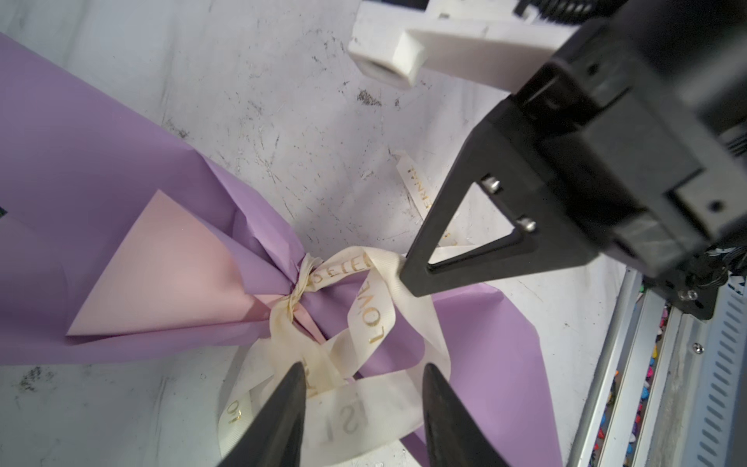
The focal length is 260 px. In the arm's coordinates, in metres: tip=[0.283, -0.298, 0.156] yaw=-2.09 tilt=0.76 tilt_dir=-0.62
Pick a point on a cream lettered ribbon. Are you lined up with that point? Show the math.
Cream lettered ribbon: pixel (376, 308)
Spot straight below the gripper: (357, 364)
Offset right in the picture ~ 0.010 m
Offset up in the picture ~ 0.025 m
Picture right, in the arm's axes = (cos(yaw), sin(yaw)) = (cos(-2.09), sin(-2.09)) = (-0.496, -0.868)
Picture up, in the arm's axes = (-sin(yaw), cos(yaw)) = (0.868, -0.496)
Move = offset right * picture right + offset up * picture up = 0.010 * (-0.496, -0.868) + 0.025 * (0.868, -0.496) = (0.017, -0.021) m
New position = tip + move = (0.283, -0.298) + (0.017, -0.021) = (0.300, -0.319) m
Length of the move = sqrt(0.017**2 + (-0.021)**2) = 0.027 m
Lined up (within 0.02 m)? 0.027 >= 0.02, so no
